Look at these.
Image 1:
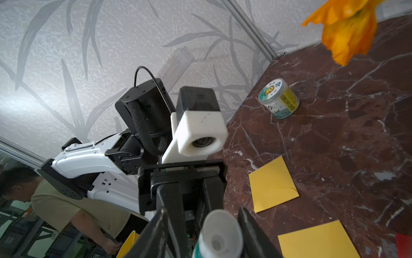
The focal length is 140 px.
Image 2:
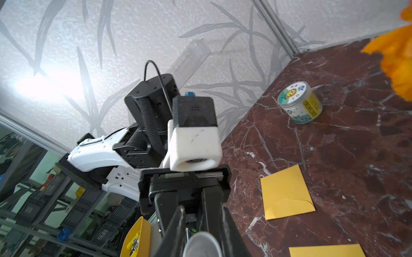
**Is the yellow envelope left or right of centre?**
right

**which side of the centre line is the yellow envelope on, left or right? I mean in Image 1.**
right

